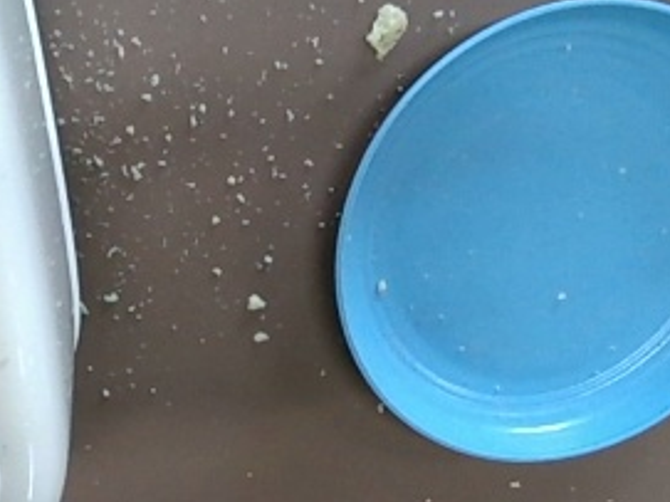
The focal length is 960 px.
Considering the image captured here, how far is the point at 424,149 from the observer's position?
0.405m

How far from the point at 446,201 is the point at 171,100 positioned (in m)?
0.122

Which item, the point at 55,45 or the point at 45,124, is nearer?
the point at 45,124

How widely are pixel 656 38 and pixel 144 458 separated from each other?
0.274 meters

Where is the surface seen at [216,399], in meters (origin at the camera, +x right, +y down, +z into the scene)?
(-0.053, 0.066, 0.423)

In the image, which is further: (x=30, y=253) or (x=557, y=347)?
(x=557, y=347)

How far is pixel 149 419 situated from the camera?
16.45 inches

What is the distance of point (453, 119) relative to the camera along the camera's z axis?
406 mm

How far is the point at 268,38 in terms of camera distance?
38.5 cm

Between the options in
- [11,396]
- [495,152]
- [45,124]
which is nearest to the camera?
[11,396]

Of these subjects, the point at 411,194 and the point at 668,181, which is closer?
the point at 411,194

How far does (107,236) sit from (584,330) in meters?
0.218

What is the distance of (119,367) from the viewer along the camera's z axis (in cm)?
40.7

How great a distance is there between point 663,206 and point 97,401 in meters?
0.260

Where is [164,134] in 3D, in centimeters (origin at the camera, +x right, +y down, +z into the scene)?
(-6.9, -4.6, 38.4)

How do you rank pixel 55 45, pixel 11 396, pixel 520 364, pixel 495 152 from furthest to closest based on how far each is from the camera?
pixel 520 364, pixel 495 152, pixel 55 45, pixel 11 396

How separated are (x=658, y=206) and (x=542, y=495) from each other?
14.9cm

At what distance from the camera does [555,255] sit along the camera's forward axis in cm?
43.8

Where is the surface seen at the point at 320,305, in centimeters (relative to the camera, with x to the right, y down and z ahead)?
(-0.7, 2.4, 42.2)

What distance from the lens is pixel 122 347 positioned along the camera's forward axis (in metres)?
0.405

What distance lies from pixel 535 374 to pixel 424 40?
6.29 inches

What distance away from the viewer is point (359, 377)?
43.7 cm

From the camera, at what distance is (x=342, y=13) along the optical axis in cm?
39.0
